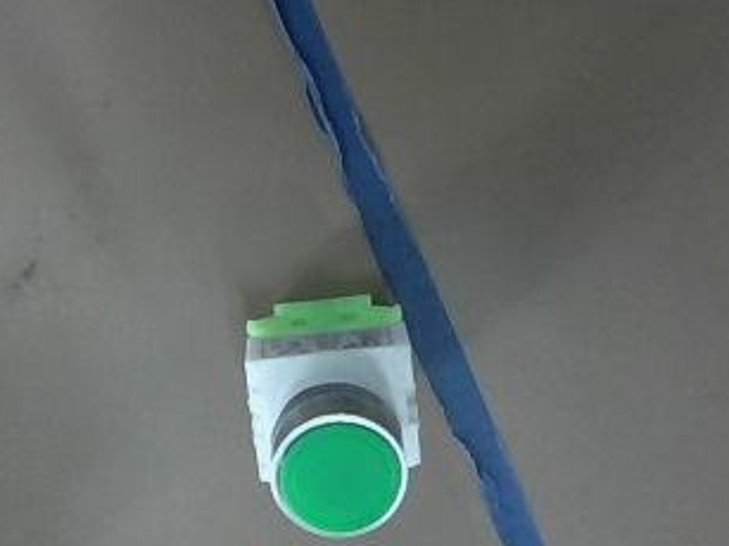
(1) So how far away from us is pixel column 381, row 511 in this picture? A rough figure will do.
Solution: 221 millimeters
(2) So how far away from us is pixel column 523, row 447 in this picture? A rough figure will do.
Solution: 287 millimeters
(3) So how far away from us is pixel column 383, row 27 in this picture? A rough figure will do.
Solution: 251 millimeters
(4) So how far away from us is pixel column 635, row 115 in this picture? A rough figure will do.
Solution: 262 millimeters
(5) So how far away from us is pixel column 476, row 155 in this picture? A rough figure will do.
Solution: 262 millimeters
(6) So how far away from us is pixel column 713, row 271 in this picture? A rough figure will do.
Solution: 276 millimeters
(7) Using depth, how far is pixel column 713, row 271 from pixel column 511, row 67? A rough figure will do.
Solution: 73 millimeters
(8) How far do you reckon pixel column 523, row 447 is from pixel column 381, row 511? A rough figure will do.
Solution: 76 millimeters
